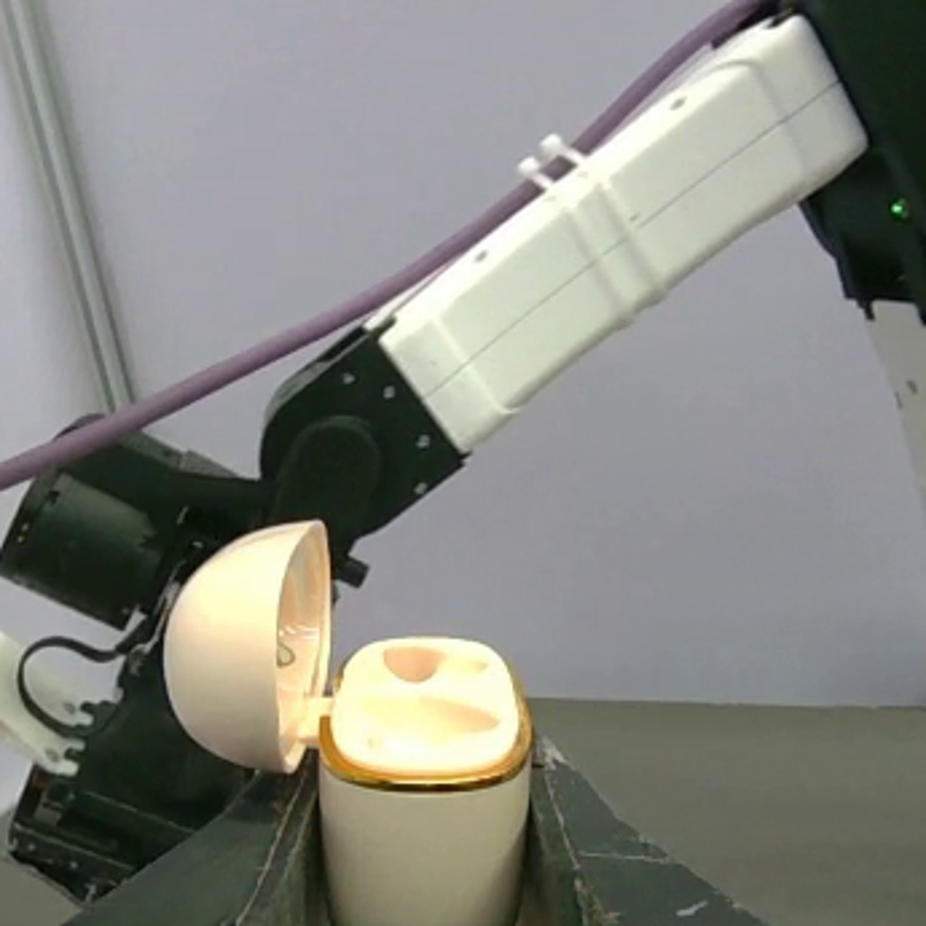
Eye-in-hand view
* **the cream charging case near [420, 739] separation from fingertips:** 32 millimetres
